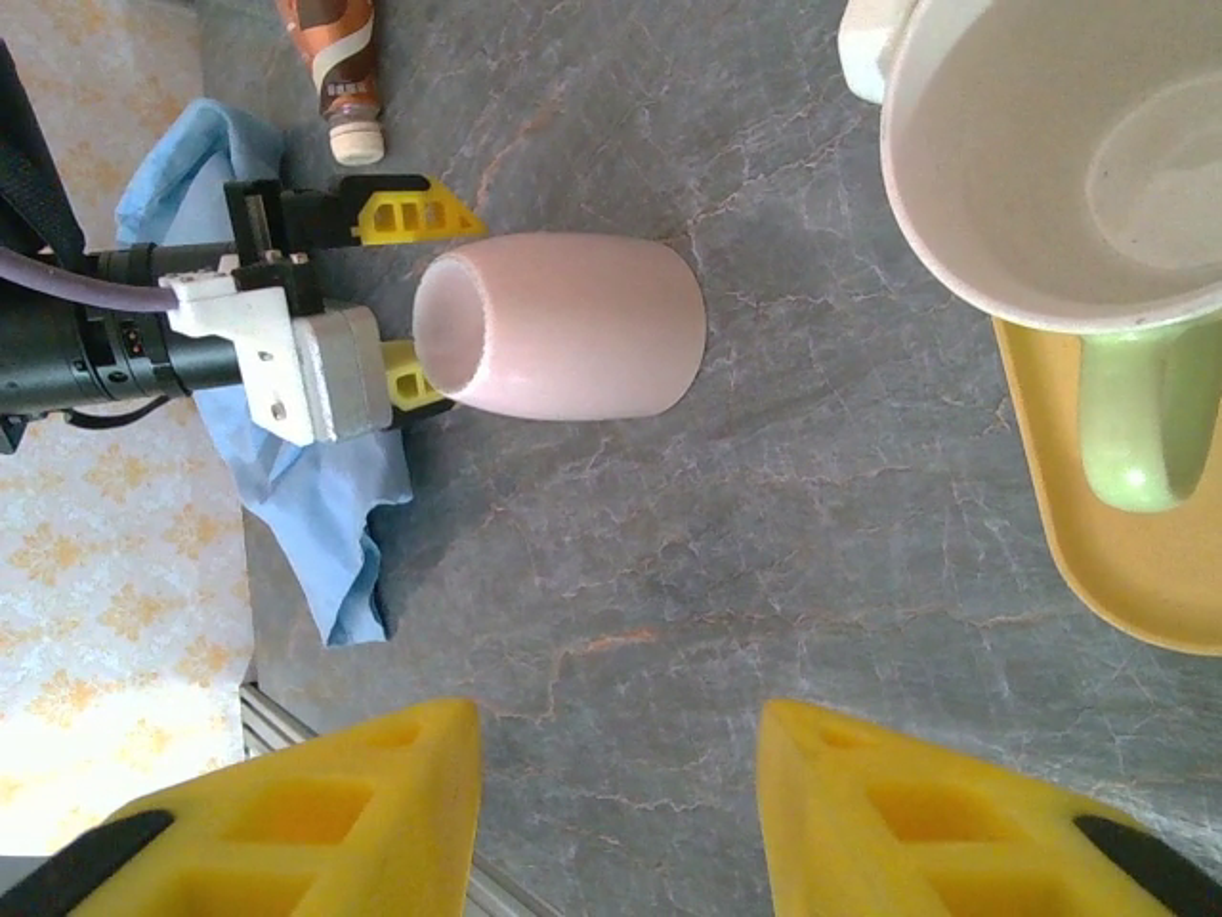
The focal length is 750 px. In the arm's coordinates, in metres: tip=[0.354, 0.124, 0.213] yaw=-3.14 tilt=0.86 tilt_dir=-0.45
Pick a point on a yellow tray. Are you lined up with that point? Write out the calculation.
Yellow tray: at (1148, 572)
Where the gripper would land if it went straight down: (1065, 523)
Gap right in the picture: about 0.020 m
Gap up in the picture: about -0.013 m
Picture right, in the arm's axes = (cos(yaw), sin(yaw)) = (cos(-3.14), sin(-3.14)) = (-1.000, -0.002)
Picture up, in the arm's axes = (-sin(yaw), cos(yaw)) = (0.002, -1.000)
Move = gap right * picture right + gap up * picture up = 0.020 * (-1.000, -0.002) + (-0.013) * (0.002, -1.000) = (-0.020, 0.013) m
Goal = tip + move = (0.354, 0.124) + (-0.020, 0.013) = (0.334, 0.137) m
Length of the move = sqrt((-0.020)^2 + 0.013^2) = 0.024 m
Lined up (within 0.02 m)? 0.024 >= 0.02, so no
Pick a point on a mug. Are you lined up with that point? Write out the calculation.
Mug: at (537, 325)
Where the gripper would land if it went straight down: (1065, 523)
Gap right in the picture: about -0.153 m
Gap up in the picture: about 0.060 m
Picture right, in the arm's axes = (cos(yaw), sin(yaw)) = (cos(-3.14), sin(-3.14)) = (-1.000, -0.002)
Picture up, in the arm's axes = (-sin(yaw), cos(yaw)) = (0.002, -1.000)
Move = gap right * picture right + gap up * picture up = -0.153 * (-1.000, -0.002) + 0.060 * (0.002, -1.000) = (0.153, -0.060) m
Goal = tip + move = (0.354, 0.124) + (0.153, -0.060) = (0.507, 0.064) m
Length of the move = sqrt(0.153^2 + (-0.060)^2) = 0.164 m
Lined up (within 0.02 m)? 0.164 >= 0.02, so no
